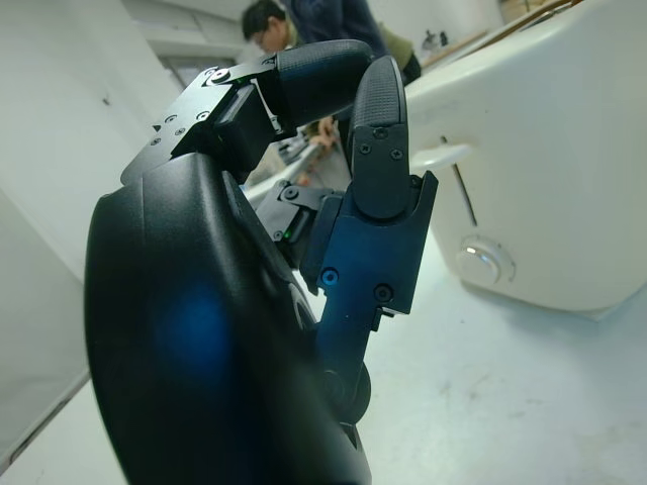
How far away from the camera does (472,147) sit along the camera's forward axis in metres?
0.17

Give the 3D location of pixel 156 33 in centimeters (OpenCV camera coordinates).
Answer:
(-139.0, -175.3, 260.0)

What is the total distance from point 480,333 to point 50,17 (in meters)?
2.78

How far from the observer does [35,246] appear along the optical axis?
1374 millimetres

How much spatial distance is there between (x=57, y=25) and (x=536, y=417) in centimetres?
281.1

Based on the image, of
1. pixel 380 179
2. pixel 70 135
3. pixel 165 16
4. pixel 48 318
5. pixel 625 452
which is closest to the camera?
pixel 380 179

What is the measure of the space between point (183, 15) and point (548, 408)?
3926 millimetres

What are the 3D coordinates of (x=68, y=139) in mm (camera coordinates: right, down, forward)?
(-1405, -538, 1690)

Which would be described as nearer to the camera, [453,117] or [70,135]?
[453,117]

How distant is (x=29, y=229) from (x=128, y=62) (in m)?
1.55

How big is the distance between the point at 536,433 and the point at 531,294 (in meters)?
0.08

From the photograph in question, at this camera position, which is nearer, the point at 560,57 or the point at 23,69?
the point at 560,57

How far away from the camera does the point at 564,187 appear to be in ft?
0.50

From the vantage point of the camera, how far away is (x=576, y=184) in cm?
15.1

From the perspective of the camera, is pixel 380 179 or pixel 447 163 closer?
pixel 380 179

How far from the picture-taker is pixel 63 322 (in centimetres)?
136.3

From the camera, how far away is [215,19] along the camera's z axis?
3441 millimetres

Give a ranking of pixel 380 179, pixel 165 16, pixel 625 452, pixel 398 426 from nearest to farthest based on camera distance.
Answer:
1. pixel 380 179
2. pixel 625 452
3. pixel 398 426
4. pixel 165 16

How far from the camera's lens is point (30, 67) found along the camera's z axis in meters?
1.63

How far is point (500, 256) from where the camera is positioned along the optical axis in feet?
0.64

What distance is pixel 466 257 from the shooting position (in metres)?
0.21

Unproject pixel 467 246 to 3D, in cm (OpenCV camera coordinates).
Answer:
(10.8, 0.8, 21.3)

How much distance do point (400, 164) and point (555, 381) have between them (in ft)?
0.58
